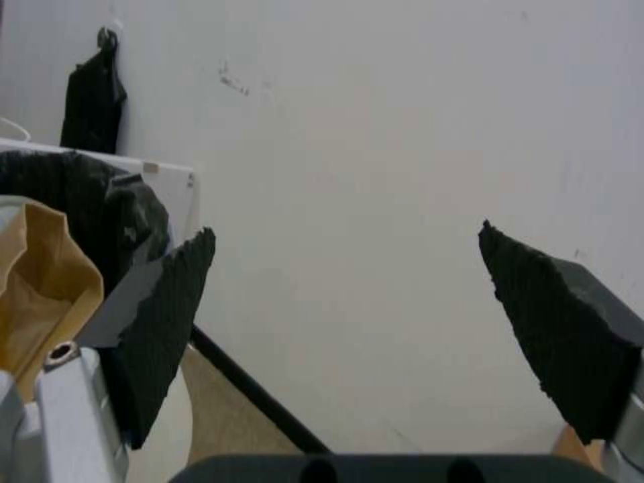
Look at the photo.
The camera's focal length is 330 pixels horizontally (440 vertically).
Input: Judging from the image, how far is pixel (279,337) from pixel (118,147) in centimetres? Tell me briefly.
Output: About 82.2 centimeters apart.
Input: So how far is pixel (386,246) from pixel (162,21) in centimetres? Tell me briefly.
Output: 93.7 centimeters or so.
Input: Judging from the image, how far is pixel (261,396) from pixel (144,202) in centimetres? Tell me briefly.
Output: About 82.5 centimeters, straight-line.
